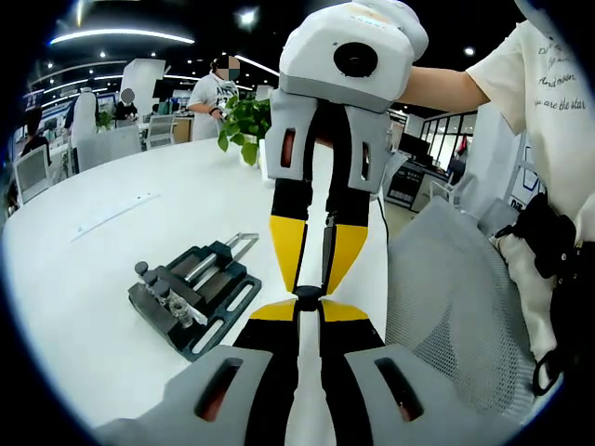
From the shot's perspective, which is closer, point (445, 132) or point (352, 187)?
point (352, 187)

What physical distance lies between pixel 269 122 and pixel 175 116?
8.687ft

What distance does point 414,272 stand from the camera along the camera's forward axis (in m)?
0.291

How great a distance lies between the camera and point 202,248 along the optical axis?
0.268m

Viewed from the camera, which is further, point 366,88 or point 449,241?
point 449,241

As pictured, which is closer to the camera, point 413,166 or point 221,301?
point 221,301

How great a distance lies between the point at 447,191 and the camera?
6.061 feet

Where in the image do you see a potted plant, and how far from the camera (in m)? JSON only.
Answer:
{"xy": [244, 122], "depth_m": 0.633}

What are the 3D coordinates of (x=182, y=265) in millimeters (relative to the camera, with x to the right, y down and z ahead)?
(-167, 66, 226)

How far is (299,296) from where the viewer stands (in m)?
0.114

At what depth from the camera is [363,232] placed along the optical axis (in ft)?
0.381

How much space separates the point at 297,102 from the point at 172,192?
1.590 feet

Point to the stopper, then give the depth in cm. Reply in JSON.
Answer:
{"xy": [307, 295], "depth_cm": 11.3}

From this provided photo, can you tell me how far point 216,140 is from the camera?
47.43 inches

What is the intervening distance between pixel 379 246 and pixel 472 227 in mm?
215

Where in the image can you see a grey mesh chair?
[465, 297]

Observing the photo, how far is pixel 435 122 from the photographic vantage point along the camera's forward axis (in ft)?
13.764

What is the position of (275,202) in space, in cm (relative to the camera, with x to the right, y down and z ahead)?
(-1.7, -0.8, 11.3)

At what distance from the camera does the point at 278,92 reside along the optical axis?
111 mm

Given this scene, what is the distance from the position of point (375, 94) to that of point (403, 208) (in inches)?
120.90
